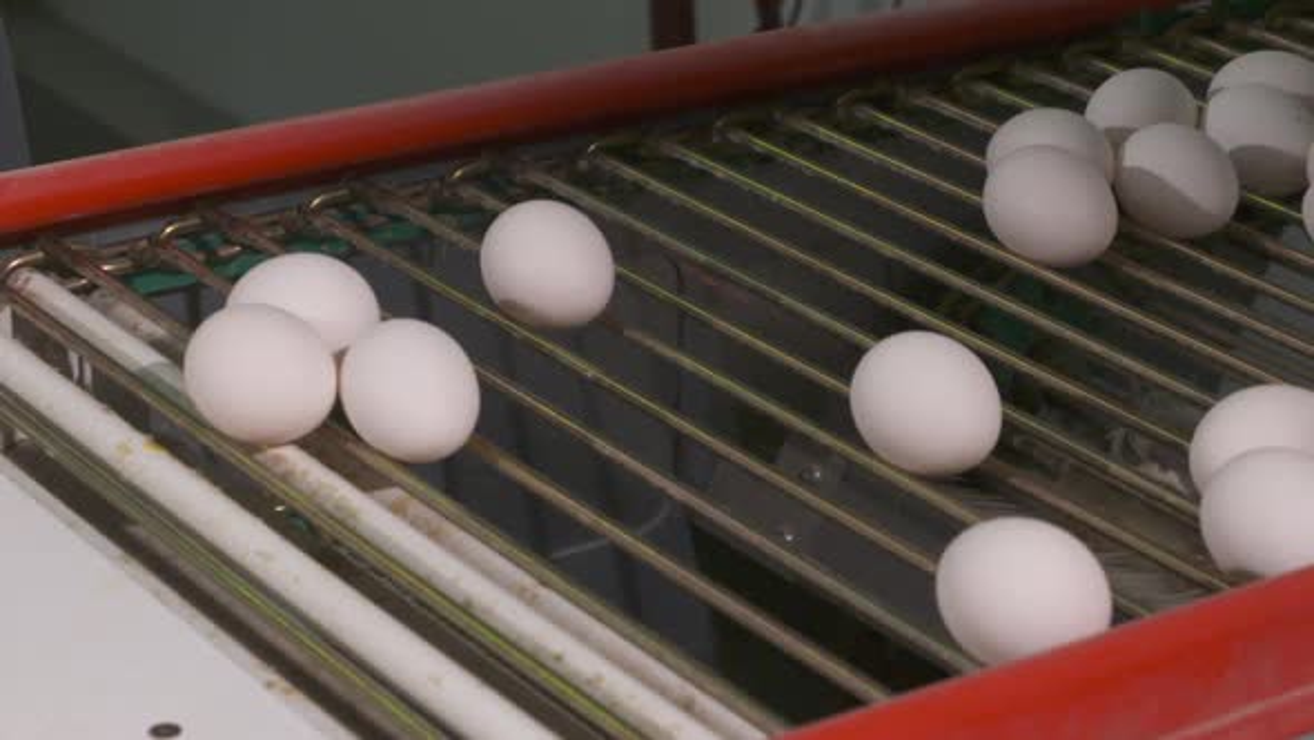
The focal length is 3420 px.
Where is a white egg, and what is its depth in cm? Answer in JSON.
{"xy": [1021, 589], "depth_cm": 103.9}
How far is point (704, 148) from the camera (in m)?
1.381
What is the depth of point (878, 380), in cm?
116.8
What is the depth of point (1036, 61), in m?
1.489
